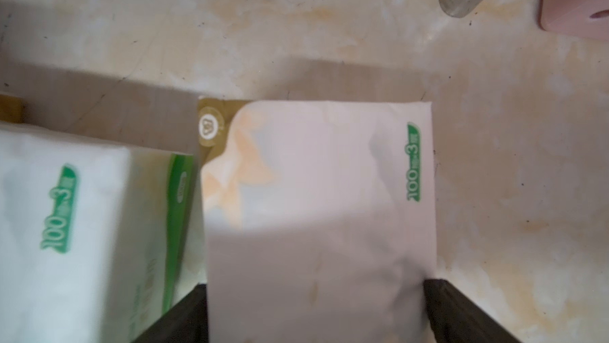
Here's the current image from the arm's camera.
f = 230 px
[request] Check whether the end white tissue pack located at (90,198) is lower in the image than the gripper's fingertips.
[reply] no
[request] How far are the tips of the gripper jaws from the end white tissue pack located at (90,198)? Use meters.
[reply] ~0.092 m
